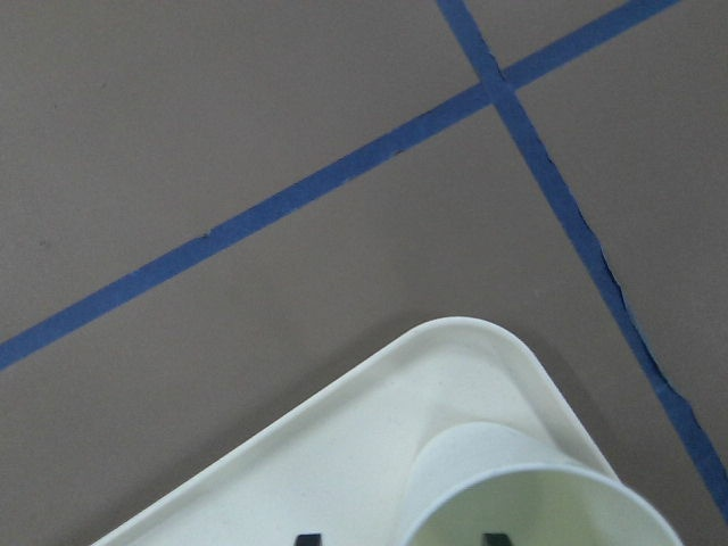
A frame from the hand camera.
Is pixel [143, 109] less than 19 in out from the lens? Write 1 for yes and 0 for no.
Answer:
1
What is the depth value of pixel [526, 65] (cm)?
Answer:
About 21.6 cm from the camera.
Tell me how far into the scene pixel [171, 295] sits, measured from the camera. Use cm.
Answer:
Maybe 21.8 cm.
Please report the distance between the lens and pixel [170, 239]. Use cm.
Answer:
Estimated at 21.9 cm.
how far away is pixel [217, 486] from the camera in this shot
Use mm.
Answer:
Maybe 212 mm.
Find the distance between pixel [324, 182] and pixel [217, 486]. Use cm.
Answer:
13.0 cm
